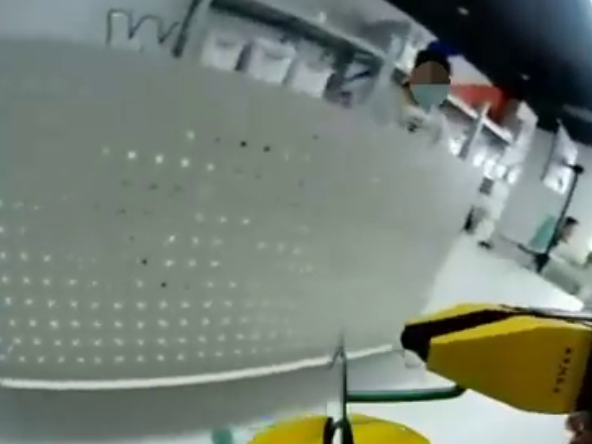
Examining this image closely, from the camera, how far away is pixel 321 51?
2790 millimetres

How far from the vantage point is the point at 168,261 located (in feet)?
1.107

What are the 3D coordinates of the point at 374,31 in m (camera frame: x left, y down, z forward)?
(-0.692, -1.817, 2.865)

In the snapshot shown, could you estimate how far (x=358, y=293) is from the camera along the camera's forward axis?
0.501m

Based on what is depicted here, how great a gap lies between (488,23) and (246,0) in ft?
7.585

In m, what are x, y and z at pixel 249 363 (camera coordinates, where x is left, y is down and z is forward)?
(0.068, 0.195, 0.452)

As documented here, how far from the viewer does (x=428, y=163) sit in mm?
462

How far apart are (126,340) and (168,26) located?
2631 mm

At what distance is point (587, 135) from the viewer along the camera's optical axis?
149.38 inches

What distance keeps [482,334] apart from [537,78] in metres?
4.592

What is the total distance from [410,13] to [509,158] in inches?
101.30

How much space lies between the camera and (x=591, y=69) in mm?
2352

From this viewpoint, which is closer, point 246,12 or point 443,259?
point 443,259

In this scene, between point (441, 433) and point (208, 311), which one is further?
point (441, 433)

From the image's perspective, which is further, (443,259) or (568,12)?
(568,12)

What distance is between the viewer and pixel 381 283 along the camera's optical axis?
1.694 feet

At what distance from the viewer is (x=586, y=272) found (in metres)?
2.470

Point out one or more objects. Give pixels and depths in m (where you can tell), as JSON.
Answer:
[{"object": "thin metal plate", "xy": [197, 230], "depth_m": 0.340}, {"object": "thin green wire", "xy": [384, 394]}]
